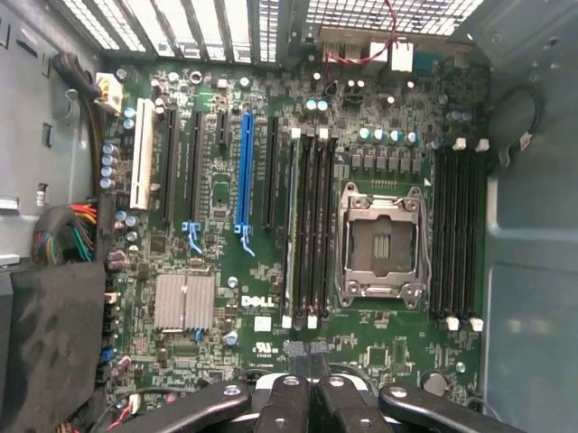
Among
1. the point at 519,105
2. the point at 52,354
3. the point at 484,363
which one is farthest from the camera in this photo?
the point at 484,363

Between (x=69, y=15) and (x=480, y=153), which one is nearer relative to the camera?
(x=69, y=15)

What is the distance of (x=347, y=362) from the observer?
0.296 m

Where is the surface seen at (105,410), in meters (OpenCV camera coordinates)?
(-0.144, 0.150, 0.277)

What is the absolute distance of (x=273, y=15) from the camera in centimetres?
22.5

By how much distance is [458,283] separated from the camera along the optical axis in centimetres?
30.1

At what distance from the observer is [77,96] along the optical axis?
257 mm

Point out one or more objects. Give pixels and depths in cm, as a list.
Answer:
- socket (378, 239): 29.9 cm

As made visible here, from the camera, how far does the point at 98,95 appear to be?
24.8 centimetres

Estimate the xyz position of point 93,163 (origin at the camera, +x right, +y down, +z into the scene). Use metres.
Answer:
(-0.157, -0.046, 0.285)

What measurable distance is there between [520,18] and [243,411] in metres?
0.271

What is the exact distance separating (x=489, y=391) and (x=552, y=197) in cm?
16.5

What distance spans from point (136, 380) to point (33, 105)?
214 millimetres

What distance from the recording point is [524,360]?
256 millimetres

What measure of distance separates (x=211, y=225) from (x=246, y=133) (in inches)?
3.12

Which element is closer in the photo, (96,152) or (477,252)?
(96,152)

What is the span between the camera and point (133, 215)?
28.7 cm

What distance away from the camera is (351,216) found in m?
0.291
